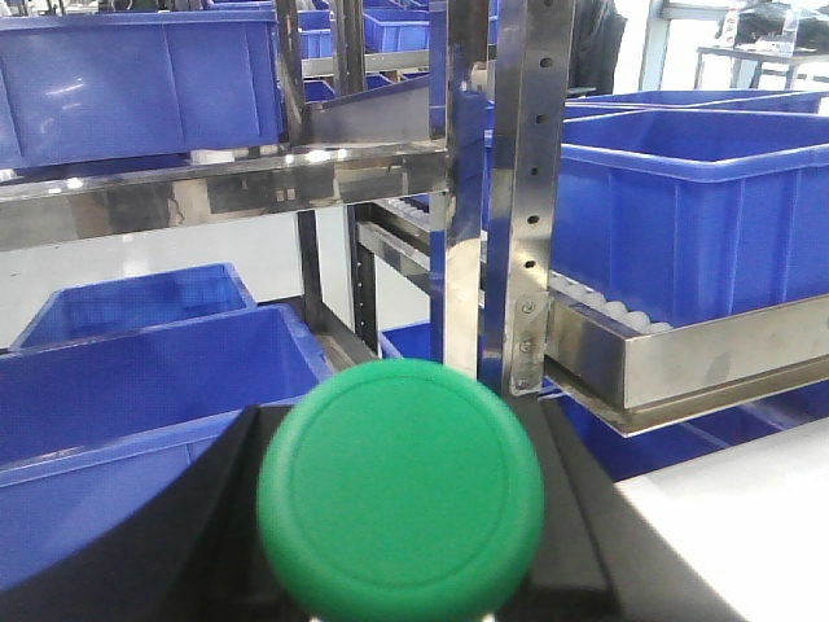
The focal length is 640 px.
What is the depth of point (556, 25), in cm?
56.0
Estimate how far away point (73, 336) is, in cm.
118.2
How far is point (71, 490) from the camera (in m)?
0.554
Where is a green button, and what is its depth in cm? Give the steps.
Position in the image: (402, 499)
Edges: (259, 490), (542, 490)
Span in pixels = 542 - 259 = 283 px
Actual span ≈ 3.5 cm
Depth = focal length · actual span / span in pixels = 640 · 3.5 / 283 = 7.9 cm
